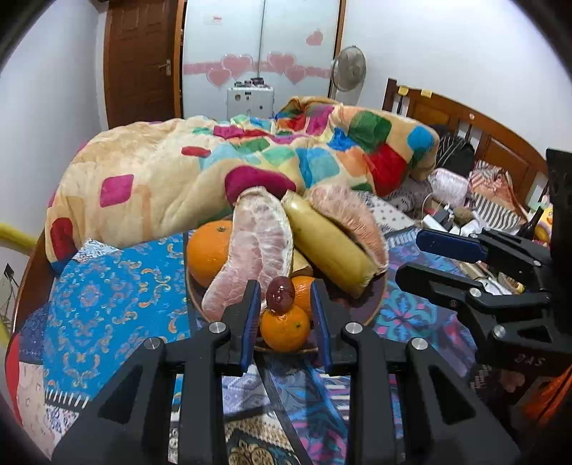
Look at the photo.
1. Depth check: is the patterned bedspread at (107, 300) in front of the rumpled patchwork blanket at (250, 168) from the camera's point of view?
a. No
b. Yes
b
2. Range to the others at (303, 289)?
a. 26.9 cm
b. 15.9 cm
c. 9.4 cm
b
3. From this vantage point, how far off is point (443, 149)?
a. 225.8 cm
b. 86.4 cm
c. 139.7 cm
b
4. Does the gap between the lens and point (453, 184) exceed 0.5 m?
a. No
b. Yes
b
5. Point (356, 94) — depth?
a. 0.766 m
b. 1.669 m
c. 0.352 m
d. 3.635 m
b
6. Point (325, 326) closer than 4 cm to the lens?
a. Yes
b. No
b
